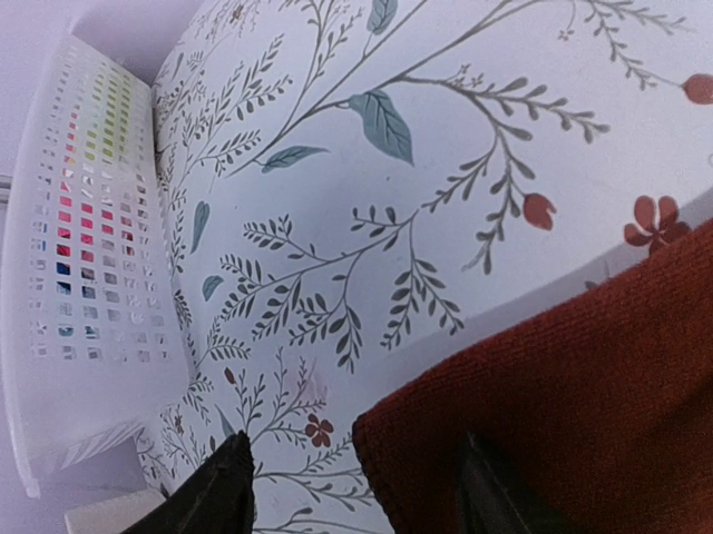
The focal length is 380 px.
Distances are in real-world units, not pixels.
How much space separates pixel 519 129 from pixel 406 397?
0.08m

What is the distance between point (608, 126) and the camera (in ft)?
0.25

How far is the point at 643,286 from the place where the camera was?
6.3 centimetres

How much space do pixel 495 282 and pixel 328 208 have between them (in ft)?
0.22

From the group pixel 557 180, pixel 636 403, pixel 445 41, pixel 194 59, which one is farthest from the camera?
pixel 194 59

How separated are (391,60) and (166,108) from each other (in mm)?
227

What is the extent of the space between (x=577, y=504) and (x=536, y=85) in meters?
0.11

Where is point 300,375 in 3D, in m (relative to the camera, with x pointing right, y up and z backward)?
(-0.020, -0.044, -0.141)

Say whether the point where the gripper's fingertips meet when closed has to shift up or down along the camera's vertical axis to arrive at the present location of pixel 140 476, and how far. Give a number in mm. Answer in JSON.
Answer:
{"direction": "down", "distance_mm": 157}

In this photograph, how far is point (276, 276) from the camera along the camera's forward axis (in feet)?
0.51

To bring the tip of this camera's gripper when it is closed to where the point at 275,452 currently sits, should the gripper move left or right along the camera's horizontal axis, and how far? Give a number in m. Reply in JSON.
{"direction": "left", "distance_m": 0.034}

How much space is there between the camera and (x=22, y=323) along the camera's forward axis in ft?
0.37

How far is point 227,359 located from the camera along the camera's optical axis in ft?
0.58

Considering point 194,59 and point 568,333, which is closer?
point 568,333

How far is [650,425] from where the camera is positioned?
6.1 cm

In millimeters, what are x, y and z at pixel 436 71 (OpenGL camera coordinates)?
(27, 61, -110)

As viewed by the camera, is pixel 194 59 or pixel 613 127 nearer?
pixel 613 127

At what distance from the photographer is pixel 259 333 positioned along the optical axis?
0.16 metres

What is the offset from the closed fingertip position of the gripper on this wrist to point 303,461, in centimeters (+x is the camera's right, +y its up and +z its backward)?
(-2.0, -2.9, -4.4)

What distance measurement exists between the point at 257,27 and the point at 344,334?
0.583 feet

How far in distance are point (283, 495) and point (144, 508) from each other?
0.531 feet

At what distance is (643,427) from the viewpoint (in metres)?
0.06

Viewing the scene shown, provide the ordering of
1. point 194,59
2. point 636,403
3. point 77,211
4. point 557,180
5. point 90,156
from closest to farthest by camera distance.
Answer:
1. point 636,403
2. point 557,180
3. point 77,211
4. point 90,156
5. point 194,59

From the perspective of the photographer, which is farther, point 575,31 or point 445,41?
point 445,41

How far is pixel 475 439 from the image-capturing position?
85 mm

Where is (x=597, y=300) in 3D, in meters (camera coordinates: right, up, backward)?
(0.052, -0.008, -0.069)

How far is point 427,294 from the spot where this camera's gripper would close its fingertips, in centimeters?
5.0
